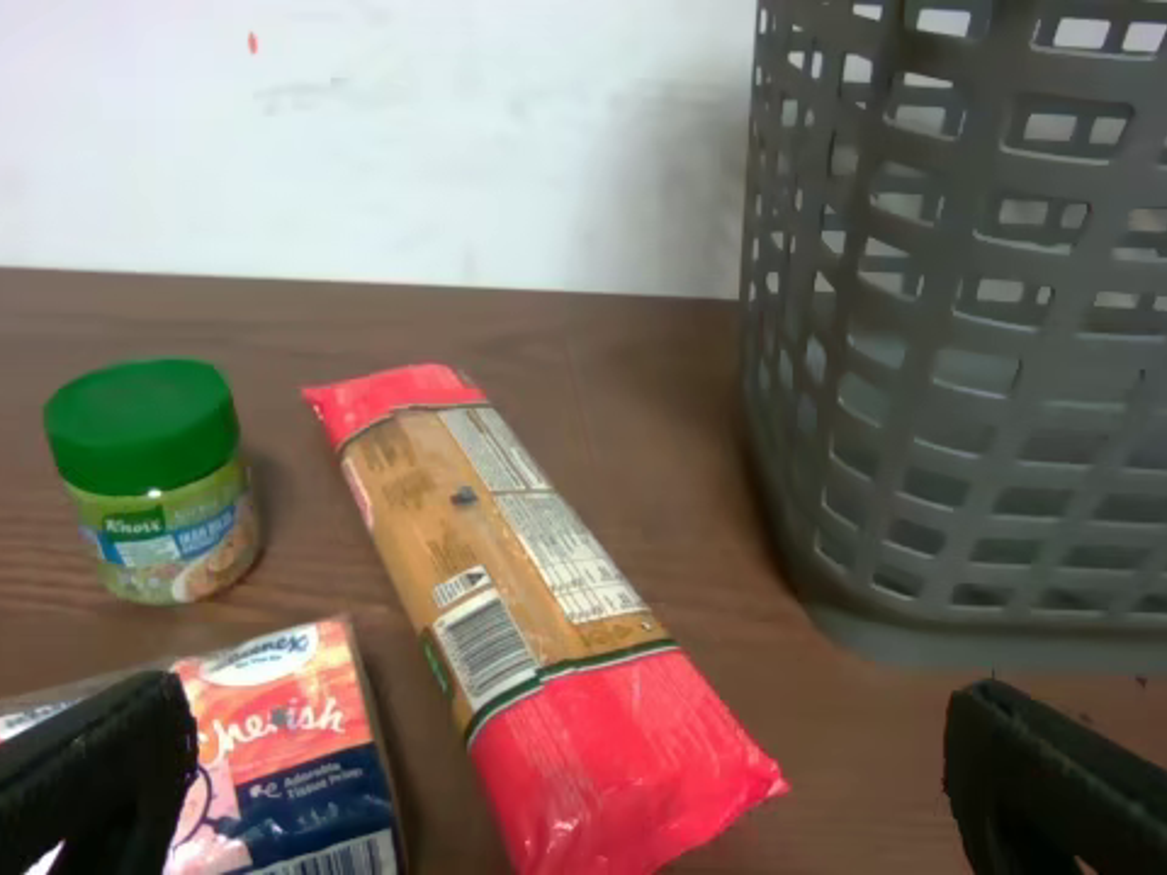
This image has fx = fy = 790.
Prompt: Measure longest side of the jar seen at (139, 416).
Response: 10 centimetres

